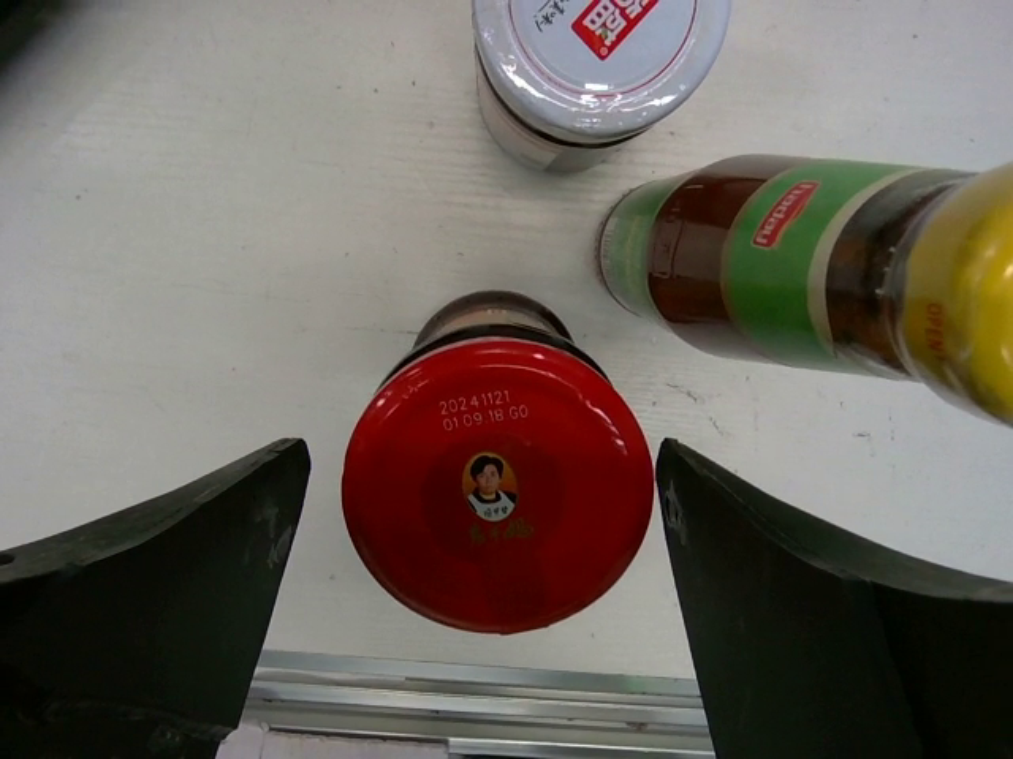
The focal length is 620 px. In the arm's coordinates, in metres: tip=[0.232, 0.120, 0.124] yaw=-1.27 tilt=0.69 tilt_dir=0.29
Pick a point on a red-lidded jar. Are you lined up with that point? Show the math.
Red-lidded jar: pixel (497, 486)
Spot straight below the gripper: (480, 457)
Offset right in the image ≈ 0.004 m
Offset up in the image ≈ 0.001 m
Image right, in the arm's axes = (cos(yaw), sin(yaw)) = (cos(-1.27), sin(-1.27)) = (0.296, -0.955)
Image up, in the arm's axes = (-sin(yaw), cos(yaw)) = (0.955, 0.296)
Move = offset right × image right + offset up × image up = 0.004 × (0.296, -0.955) + 0.001 × (0.955, 0.296) = (0.002, -0.004) m
New position = tip + move = (0.232, 0.120) + (0.002, -0.004) = (0.234, 0.116) m
Distance to move = √(0.002² + (-0.004)²) = 0.004 m
Lined up (within 0.02 m)? 0.004 < 0.02, so yes
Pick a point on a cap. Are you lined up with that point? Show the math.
Cap: pixel (958, 272)
Spot straight below the gripper: (480, 457)
Offset right in the image ≈ 0.057 m
Offset up in the image ≈ 0.045 m
Image right, in the arm's axes = (cos(yaw), sin(yaw)) = (cos(-1.27), sin(-1.27)) = (0.296, -0.955)
Image up, in the arm's axes = (-sin(yaw), cos(yaw)) = (0.955, 0.296)
Move = offset right × image right + offset up × image up = 0.057 × (0.296, -0.955) + 0.045 × (0.955, 0.296) = (0.060, -0.041) m
New position = tip + move = (0.232, 0.120) + (0.060, -0.041) = (0.292, 0.079) m
Distance to move = √(0.060² + (-0.041)²) = 0.073 m
Lined up (within 0.02 m)? 0.073 ≥ 0.02, so no
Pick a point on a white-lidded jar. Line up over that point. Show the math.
White-lidded jar: pixel (578, 75)
Spot straight below the gripper: (480, 457)
Offset right in the image ≈ 0.023 m
Offset up in the image ≈ 0.090 m
Image right, in the arm's axes = (cos(yaw), sin(yaw)) = (cos(-1.27), sin(-1.27)) = (0.296, -0.955)
Image up, in the arm's axes = (-sin(yaw), cos(yaw)) = (0.955, 0.296)
Move = offset right × image right + offset up × image up = 0.023 × (0.296, -0.955) + 0.090 × (0.955, 0.296) = (0.093, 0.005) m
New position = tip + move = (0.232, 0.120) + (0.093, 0.005) = (0.325, 0.125) m
Distance to move = √(0.093² + 0.005²) = 0.093 m
Lined up before the move (within 0.02 m)? 0.093 ≥ 0.02, so no
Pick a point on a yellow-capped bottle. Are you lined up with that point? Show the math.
Yellow-capped bottle: pixel (793, 261)
Spot straight below the gripper: (480, 457)
Offset right in the image ≈ 0.054 m
Offset up in the image ≈ 0.046 m
Image right, in the arm's axes = (cos(yaw), sin(yaw)) = (cos(-1.27), sin(-1.27)) = (0.296, -0.955)
Image up, in the arm's axes = (-sin(yaw), cos(yaw)) = (0.955, 0.296)
Move = offset right × image right + offset up × image up = 0.054 × (0.296, -0.955) + 0.046 × (0.955, 0.296) = (0.060, -0.038) m
New position = tip + move = (0.232, 0.120) + (0.060, -0.038) = (0.292, 0.082) m
Distance to move = √(0.060² + (-0.038)²) = 0.071 m
Lined up (within 0.02 m)? 0.071 ≥ 0.02, so no
